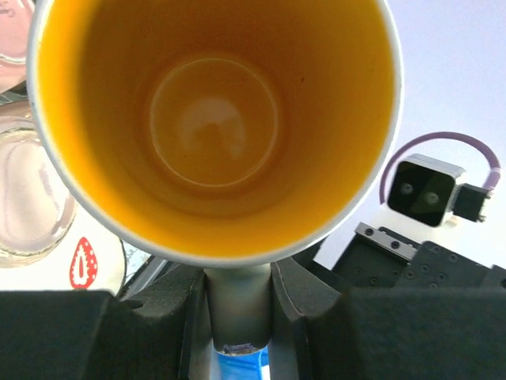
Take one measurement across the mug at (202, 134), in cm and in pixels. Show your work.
Actual size ≈ 8.3 cm
Edge pixels: (39, 134), (395, 134)
Size in the image = 395 - 39 = 356 px
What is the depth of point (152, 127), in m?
0.148
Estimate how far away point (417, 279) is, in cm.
21.7
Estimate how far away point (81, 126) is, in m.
0.091
